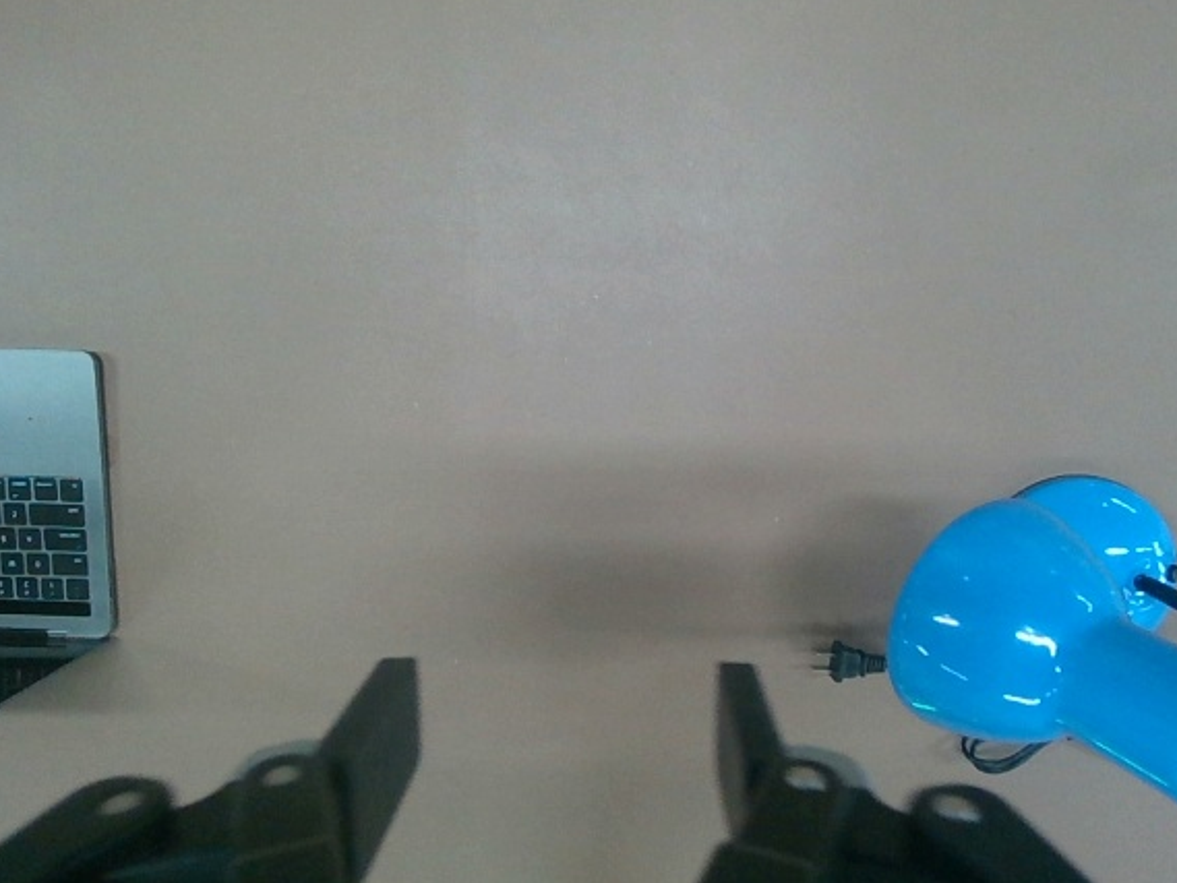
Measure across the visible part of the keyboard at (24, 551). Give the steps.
True span ≈ 10.2 cm
Edge pixels: (24, 476), (24, 613)
Span in pixels = 613 − 476 = 137 px
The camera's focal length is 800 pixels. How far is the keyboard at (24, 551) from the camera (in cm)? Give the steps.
Distance = focal length × true span ÷ span in pixels = 800 × 10.2 ÷ 137 = 59.6 cm
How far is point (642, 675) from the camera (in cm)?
58.7
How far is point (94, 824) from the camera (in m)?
0.100
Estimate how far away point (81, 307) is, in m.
0.562
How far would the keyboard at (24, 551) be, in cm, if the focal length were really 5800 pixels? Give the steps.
Distance = focal length × true span ÷ span in pixels = 5800 × 10.2 ÷ 137 = 431.8 cm
